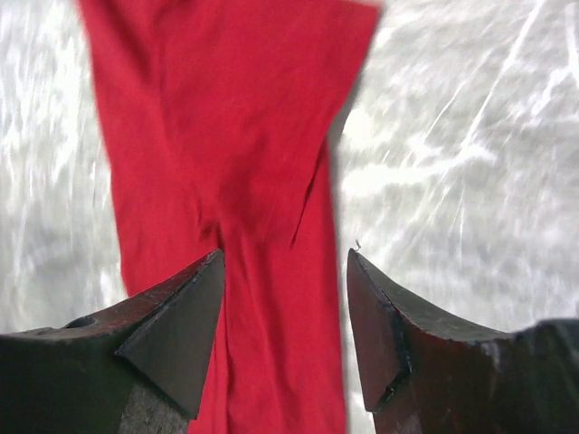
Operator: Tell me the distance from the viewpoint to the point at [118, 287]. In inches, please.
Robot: I'd say 15.5 inches.
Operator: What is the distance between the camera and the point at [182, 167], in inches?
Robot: 12.4 inches.
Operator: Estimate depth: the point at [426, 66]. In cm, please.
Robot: Roughly 23.1 centimeters.
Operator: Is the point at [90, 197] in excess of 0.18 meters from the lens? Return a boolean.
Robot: true
